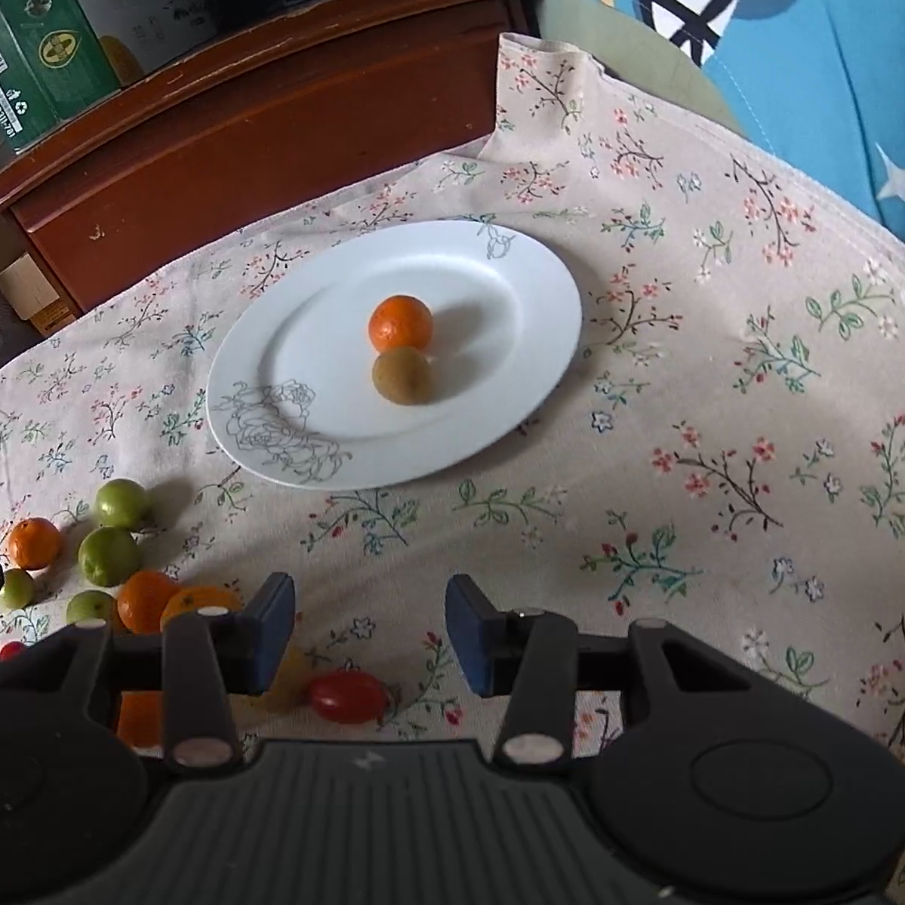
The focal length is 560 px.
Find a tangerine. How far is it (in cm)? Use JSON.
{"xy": [401, 320], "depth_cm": 26.5}
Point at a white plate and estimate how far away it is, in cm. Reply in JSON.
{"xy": [297, 408], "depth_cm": 28.8}
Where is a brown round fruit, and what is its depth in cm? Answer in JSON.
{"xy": [401, 374], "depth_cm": 25.0}
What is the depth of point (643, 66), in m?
0.23
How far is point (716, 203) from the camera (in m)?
0.22
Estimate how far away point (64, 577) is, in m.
0.28
